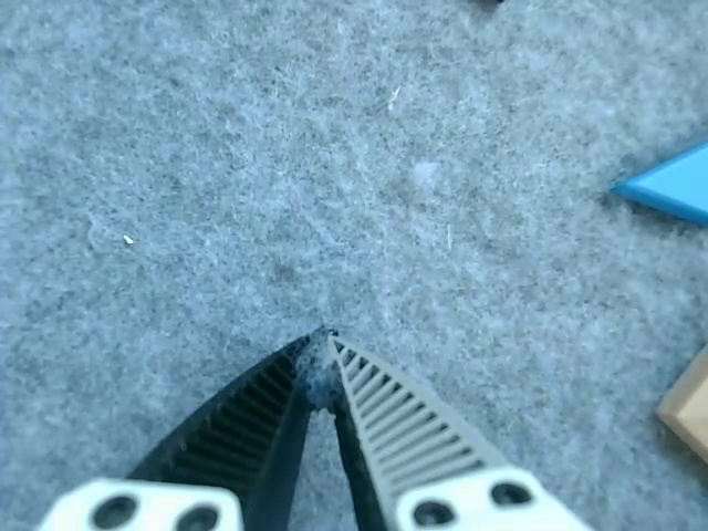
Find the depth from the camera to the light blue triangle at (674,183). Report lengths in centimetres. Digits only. 13.2
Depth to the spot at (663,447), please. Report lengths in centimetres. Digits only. 13.5
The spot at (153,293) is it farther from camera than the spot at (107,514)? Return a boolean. true
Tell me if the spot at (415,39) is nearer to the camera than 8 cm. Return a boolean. false
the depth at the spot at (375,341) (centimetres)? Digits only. 13.1
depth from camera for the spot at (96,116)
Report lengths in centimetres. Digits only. 13.0
